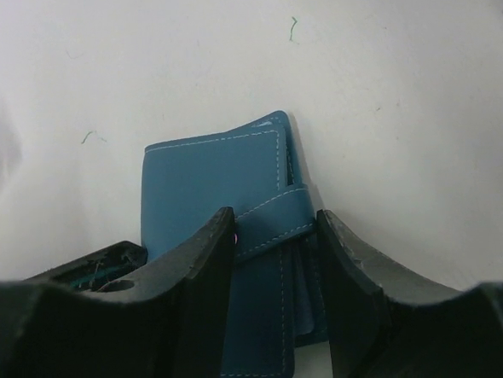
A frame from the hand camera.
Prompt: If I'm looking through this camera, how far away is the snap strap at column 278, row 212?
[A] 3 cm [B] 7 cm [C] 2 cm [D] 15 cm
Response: [D] 15 cm

